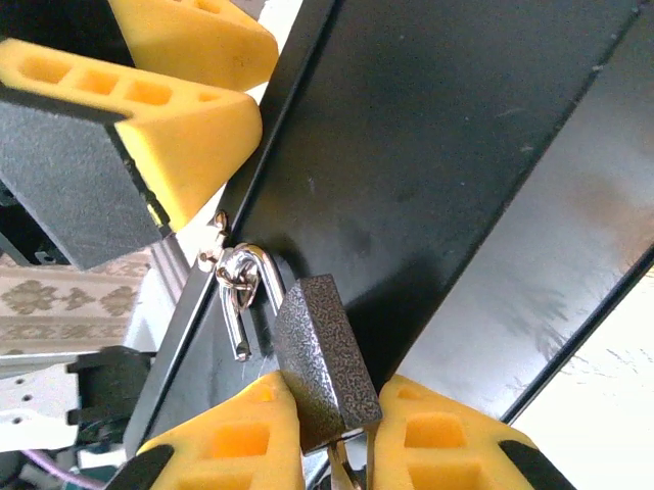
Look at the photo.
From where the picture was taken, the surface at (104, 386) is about 37.1 cm away.
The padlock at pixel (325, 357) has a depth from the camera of 7.4 cm.
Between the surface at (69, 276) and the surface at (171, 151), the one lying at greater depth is the surface at (69, 276).
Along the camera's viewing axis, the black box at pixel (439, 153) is 7.7 cm out.
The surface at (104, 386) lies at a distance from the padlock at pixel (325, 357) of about 38.1 cm.
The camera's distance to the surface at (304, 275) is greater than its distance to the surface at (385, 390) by 2.4 cm.
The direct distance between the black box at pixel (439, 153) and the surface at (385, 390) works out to 4.9 cm.
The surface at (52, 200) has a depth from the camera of 10.0 cm.
